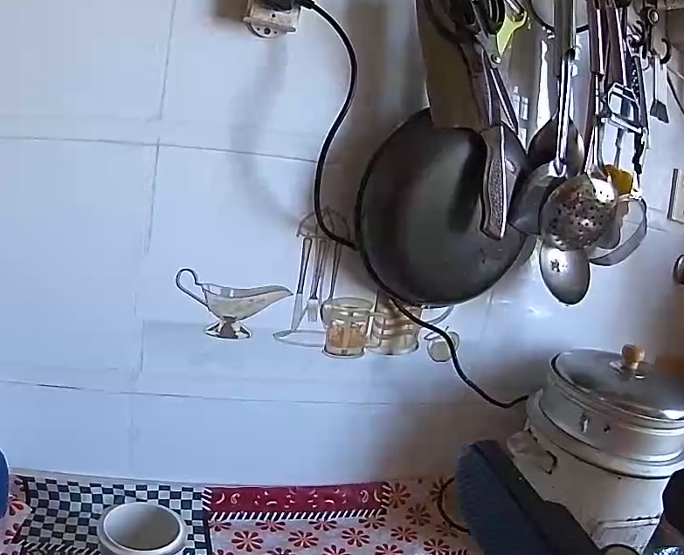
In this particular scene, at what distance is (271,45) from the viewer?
55.3 centimetres

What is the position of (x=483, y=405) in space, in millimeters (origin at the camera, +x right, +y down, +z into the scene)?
(212, 182, 753)

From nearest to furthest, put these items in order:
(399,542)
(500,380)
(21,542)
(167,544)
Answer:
(167,544)
(21,542)
(399,542)
(500,380)

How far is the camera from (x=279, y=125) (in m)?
0.58

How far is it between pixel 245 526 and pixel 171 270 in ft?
1.15

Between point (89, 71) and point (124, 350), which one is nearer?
point (89, 71)

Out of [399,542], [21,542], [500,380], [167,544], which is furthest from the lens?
[500,380]

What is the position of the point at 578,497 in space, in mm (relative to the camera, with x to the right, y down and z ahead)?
(298, 257, 566)

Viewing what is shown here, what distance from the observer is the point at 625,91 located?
584mm

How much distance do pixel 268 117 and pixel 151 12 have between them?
0.579 ft

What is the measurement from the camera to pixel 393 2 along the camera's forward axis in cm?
58.0

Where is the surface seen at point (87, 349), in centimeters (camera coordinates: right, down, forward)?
(-29.3, 8.4, 56.9)

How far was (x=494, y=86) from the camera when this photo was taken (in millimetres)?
531

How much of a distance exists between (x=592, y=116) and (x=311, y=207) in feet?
1.21

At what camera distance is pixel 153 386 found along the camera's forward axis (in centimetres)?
60.3

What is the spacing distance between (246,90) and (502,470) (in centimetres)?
53.4

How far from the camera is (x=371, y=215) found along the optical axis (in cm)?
57.8

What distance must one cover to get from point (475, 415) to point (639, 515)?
29.1 cm

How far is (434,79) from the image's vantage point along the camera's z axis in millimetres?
547

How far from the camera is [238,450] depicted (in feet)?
2.15

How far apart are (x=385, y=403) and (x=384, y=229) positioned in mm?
251

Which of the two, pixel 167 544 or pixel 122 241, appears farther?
pixel 122 241

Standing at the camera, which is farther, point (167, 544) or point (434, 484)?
point (434, 484)
